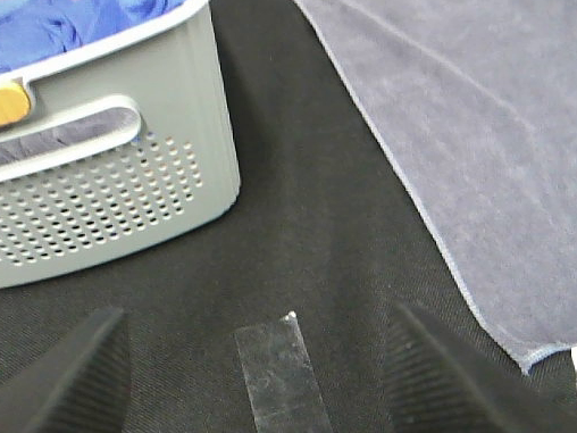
(1) What forward distance along the gripper's axis separates the fingertips from the grey basket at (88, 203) (cm)? A rough figure will do.
Solution: roughly 25 cm
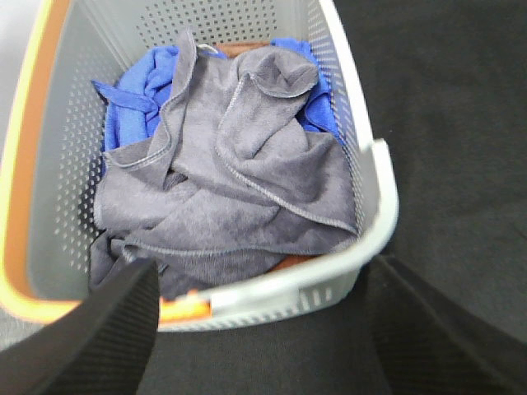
(2) What forward distance along the gripper's axis separates the fingertips from the slate-grey towel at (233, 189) (cm)? A rough figure will do.
Solution: roughly 24 cm
